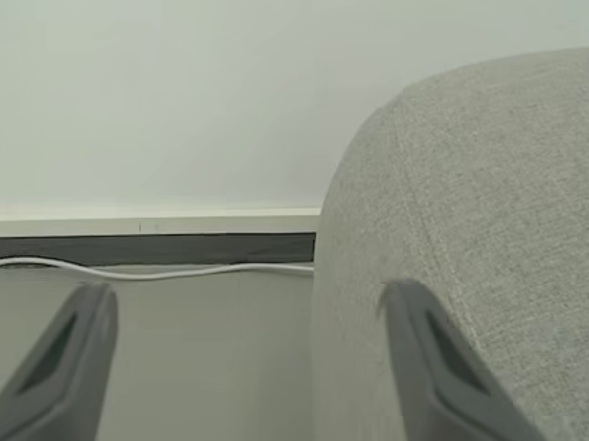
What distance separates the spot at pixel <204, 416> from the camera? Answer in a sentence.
The camera sees the spot at pixel <204, 416> at a depth of 579 mm.
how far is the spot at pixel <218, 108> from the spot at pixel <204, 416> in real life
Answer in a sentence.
The Euclidean distance from the spot at pixel <204, 416> to the spot at pixel <218, 108> measures 295 mm.
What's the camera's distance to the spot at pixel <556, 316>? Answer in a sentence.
In this image, the depth of the spot at pixel <556, 316> is roughly 209 mm.
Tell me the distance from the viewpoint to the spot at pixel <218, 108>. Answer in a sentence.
The camera depth at the spot at pixel <218, 108> is 669 mm.
